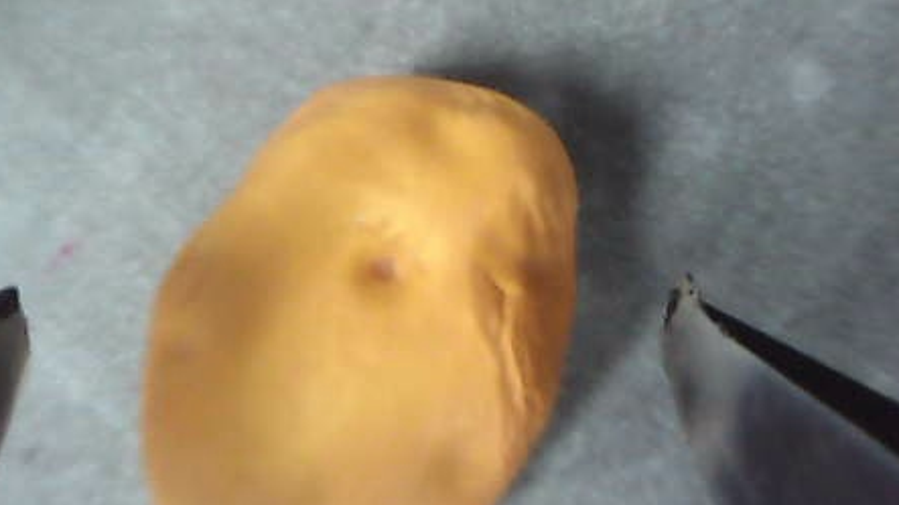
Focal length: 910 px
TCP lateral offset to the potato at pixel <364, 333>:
Right 0.2 cm.
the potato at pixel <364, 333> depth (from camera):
12.4 cm.
